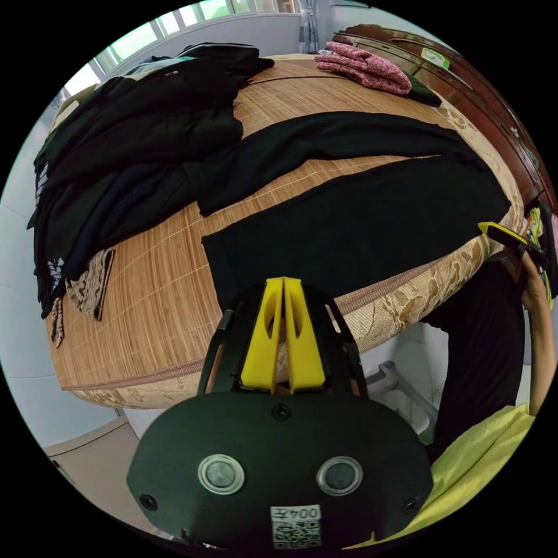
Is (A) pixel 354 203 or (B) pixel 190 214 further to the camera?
(B) pixel 190 214

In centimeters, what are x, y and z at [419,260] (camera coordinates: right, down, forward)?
(18.1, -3.0, 16.6)

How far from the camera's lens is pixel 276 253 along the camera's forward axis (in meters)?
0.181

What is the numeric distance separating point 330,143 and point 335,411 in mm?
332

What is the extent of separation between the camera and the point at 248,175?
0.674ft

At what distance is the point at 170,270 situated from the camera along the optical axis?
193mm

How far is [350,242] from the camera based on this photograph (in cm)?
17.6

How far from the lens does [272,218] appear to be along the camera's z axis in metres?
0.192

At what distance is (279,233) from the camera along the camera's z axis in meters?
0.186

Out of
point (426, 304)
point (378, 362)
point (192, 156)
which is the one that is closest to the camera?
point (426, 304)

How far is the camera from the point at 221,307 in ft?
0.586

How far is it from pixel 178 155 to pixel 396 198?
1.130 feet

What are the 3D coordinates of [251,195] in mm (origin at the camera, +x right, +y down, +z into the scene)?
(-40, -122, 207)

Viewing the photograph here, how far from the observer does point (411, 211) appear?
0.175m

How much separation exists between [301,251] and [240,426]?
0.540 feet

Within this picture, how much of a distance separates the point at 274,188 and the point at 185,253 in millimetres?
149

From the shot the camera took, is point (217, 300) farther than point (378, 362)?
No

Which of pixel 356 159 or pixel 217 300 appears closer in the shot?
pixel 217 300

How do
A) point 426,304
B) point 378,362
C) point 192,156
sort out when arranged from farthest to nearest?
point 378,362 → point 192,156 → point 426,304

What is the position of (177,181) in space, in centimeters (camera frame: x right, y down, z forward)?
(-15.6, -15.5, 19.2)

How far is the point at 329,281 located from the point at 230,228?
0.136 m

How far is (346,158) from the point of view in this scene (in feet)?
0.679

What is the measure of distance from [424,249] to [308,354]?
0.219 meters
